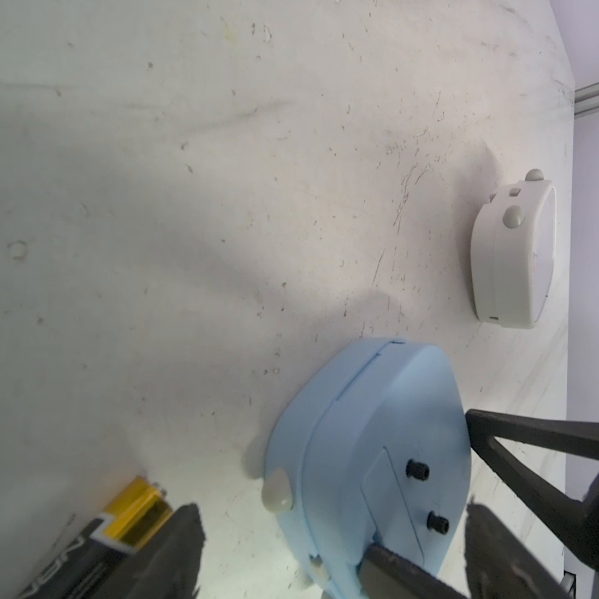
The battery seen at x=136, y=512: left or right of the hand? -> I'd say left.
